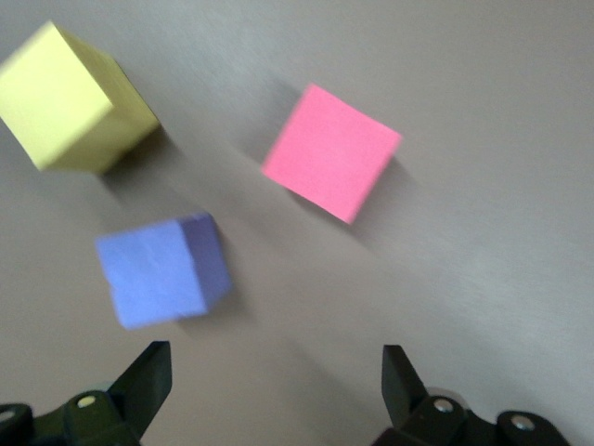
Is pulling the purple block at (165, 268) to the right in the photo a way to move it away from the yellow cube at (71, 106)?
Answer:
yes
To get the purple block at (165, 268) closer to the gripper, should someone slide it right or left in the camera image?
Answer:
right
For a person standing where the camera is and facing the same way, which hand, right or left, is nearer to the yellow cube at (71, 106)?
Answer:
left
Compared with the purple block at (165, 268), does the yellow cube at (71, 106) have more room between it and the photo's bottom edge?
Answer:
yes
